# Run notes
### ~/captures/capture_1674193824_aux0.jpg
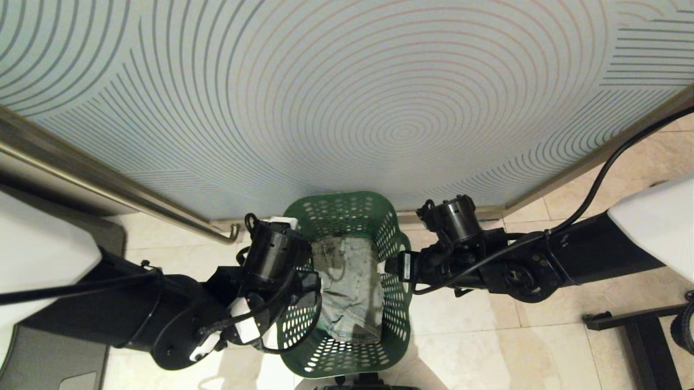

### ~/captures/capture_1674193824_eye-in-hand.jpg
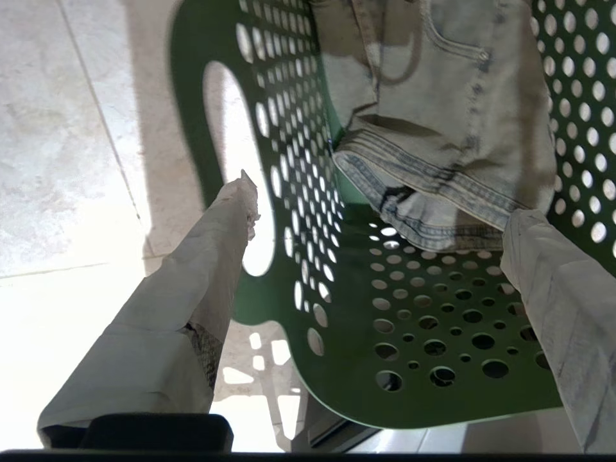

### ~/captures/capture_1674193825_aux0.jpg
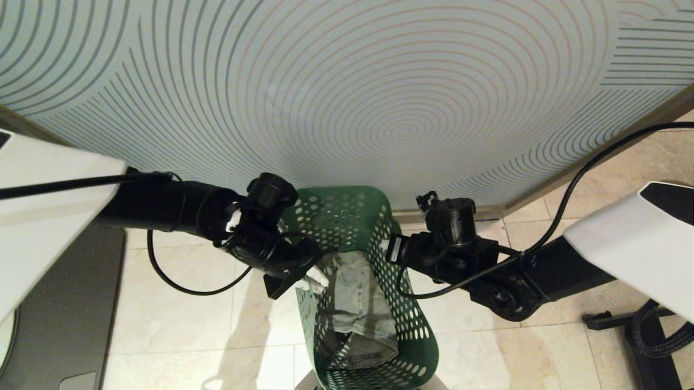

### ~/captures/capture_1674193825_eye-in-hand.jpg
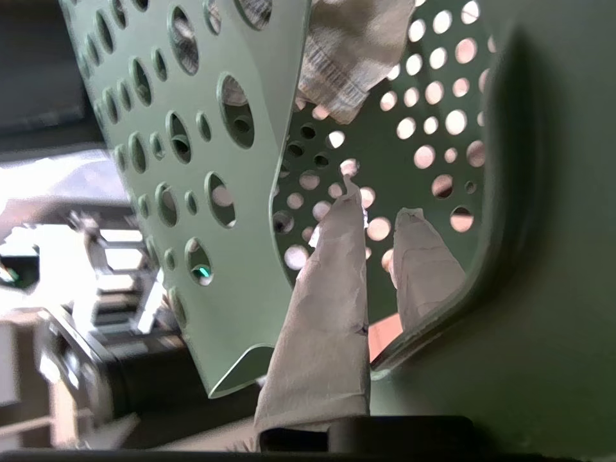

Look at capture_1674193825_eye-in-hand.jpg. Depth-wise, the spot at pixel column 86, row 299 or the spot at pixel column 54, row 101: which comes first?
The spot at pixel column 54, row 101
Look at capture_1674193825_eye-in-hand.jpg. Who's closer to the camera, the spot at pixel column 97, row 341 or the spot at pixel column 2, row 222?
The spot at pixel column 2, row 222
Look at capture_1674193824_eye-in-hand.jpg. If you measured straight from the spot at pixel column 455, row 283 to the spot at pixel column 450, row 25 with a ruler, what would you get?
0.251 m
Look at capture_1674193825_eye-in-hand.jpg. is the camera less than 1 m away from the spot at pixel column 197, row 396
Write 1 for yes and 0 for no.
1
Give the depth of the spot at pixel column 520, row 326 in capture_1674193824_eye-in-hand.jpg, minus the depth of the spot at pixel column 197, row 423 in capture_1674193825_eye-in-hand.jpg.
-0.116 m
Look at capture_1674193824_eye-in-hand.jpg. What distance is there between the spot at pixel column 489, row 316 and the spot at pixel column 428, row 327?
0.052 m
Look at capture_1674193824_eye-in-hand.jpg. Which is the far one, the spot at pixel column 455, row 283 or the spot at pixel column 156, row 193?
The spot at pixel column 156, row 193
